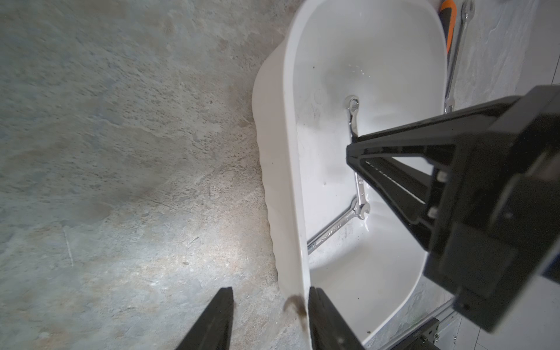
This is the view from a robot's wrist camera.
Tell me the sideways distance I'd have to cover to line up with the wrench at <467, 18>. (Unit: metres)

right 0.274

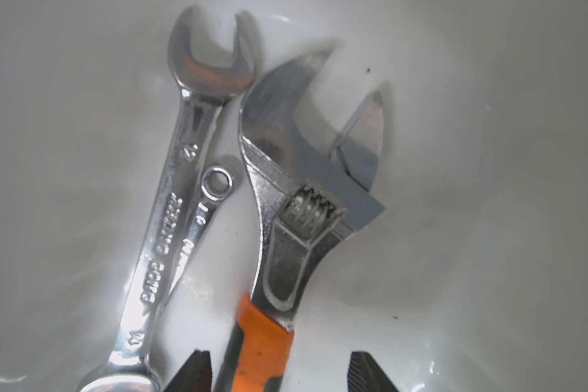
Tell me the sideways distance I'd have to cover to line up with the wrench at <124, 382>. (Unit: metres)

left 0.071

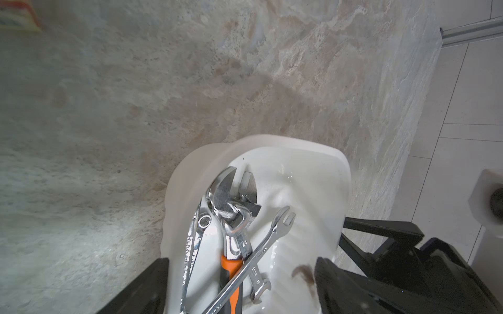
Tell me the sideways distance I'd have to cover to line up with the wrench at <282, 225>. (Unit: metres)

right 0.036

